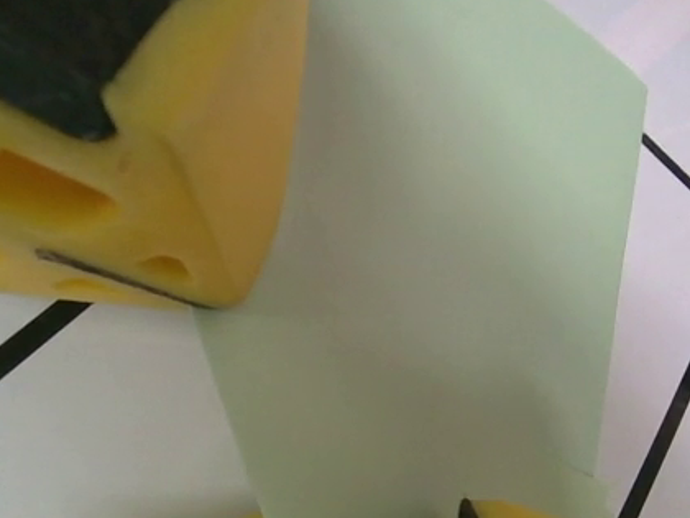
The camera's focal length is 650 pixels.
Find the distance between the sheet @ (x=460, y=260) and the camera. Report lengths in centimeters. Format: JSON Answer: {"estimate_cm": 13}
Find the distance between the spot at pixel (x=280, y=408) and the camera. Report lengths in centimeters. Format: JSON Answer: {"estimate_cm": 10}
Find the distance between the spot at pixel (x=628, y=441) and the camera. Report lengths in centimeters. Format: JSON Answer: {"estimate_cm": 13}
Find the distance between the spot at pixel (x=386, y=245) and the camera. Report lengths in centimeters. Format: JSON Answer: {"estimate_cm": 12}
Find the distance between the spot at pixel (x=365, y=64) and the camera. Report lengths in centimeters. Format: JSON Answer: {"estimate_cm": 14}
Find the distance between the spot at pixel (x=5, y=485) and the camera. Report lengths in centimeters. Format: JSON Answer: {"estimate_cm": 9}
